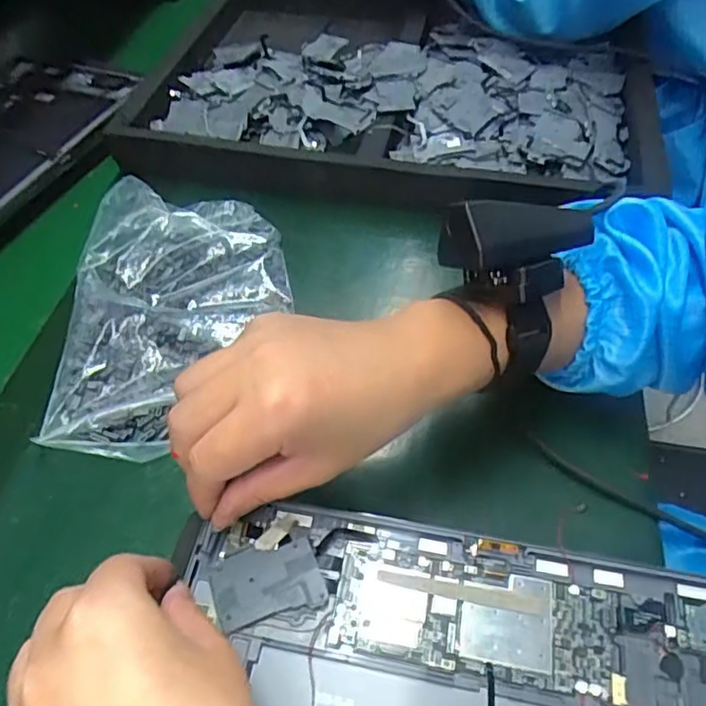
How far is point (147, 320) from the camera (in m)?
0.369
